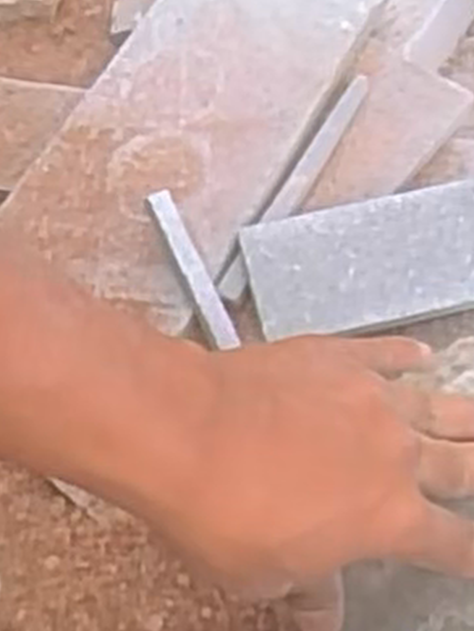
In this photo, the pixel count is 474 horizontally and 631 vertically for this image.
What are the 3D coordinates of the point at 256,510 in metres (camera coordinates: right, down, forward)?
(0.007, 0.064, 0.386)

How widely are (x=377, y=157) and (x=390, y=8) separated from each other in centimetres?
11.8

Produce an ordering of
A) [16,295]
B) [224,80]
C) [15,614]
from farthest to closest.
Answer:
[224,80], [15,614], [16,295]

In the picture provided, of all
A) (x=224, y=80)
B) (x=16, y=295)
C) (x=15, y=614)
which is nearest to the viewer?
(x=16, y=295)

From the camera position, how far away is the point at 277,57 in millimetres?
623

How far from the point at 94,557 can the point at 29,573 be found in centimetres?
3.0

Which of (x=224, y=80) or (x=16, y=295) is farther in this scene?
(x=224, y=80)

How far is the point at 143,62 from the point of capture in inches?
24.98

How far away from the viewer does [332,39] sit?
2.038 feet

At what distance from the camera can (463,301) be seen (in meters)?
0.559

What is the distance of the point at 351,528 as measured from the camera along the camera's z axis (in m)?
0.400

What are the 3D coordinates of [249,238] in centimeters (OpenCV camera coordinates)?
(0.7, -3.9, 56.3)

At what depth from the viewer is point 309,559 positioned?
0.397 m

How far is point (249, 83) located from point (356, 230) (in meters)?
0.114

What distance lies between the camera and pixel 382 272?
1.840ft

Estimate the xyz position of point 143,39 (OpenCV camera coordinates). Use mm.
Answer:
(-55, -160, 639)

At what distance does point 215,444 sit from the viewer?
379mm

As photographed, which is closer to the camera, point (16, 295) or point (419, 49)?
point (16, 295)

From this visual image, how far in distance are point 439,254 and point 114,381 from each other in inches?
10.05

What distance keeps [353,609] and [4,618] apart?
0.159 m

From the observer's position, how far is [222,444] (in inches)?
14.99

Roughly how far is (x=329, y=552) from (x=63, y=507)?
19.2 centimetres
